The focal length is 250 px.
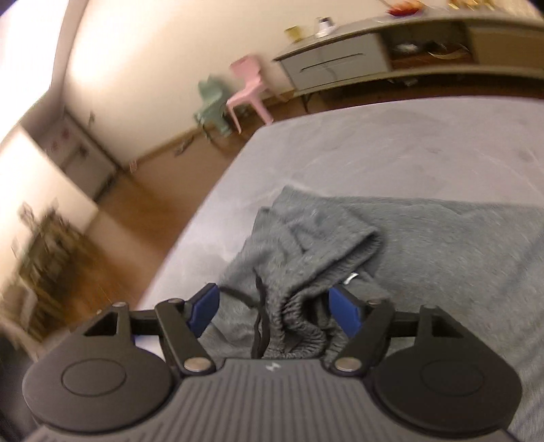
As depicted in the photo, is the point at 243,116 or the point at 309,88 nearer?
the point at 309,88

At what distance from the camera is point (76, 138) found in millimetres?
3389

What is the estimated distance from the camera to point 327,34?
1.079 meters

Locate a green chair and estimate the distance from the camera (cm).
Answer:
(213, 105), 204.0 cm

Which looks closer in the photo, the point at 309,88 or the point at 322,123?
the point at 322,123

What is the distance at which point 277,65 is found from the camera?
1.643 m

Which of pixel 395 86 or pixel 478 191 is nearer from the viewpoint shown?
pixel 478 191

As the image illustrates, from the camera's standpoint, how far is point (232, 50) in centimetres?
165.7

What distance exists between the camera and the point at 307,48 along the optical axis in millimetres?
1125

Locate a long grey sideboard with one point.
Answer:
[340, 61]

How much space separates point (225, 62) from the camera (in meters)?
1.777

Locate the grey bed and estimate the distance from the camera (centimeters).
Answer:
(374, 150), 24.6 centimeters

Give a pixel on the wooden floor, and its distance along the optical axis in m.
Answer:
(143,221), 1.853 m

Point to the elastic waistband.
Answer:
(296, 326)

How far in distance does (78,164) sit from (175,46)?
10.471ft

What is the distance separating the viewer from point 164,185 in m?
2.086

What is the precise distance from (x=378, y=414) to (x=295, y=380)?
0.072ft

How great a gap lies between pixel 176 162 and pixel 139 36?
55.90 inches

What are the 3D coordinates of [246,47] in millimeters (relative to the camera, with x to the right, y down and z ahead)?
(-184, -1459, 1591)

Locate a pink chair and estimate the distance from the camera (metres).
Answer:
(247, 88), 1.750 metres

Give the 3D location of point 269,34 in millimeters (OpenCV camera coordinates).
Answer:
(-4, -1454, 1430)

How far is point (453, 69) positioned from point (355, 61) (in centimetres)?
53.0

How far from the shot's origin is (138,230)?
1.806m
